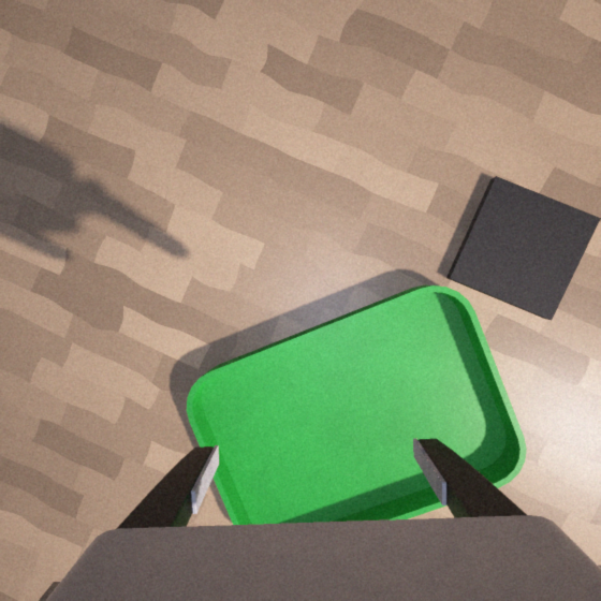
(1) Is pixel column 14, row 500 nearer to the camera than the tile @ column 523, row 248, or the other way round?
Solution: I'd say the tile @ column 523, row 248.
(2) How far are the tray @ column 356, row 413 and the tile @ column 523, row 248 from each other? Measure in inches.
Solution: Somewhere around 6.0 inches.
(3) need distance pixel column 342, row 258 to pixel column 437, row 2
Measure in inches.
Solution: The distance is about 6.8 inches.
